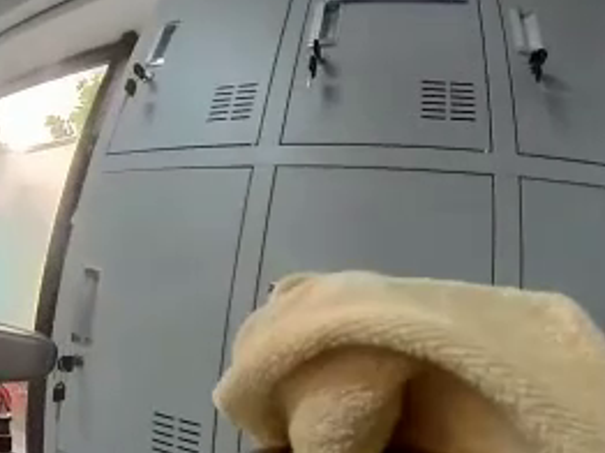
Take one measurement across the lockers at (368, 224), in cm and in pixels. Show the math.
True size ≈ 25.1 cm
Edges: (269, 223), (491, 226)
Size in pixels = √((491 − 269)² + (226 − 223)²) = 222 px
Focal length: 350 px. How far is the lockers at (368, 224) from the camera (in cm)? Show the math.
Depth = focal length × true size / size in pixels = 350 × 25.1 / 222 = 39.6 cm
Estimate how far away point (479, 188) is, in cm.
37.3
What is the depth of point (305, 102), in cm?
43.1
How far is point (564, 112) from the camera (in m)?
0.38
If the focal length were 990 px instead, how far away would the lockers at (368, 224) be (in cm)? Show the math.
Depth = focal length × true size / size in pixels = 990 × 25.1 / 222 = 111.9 cm
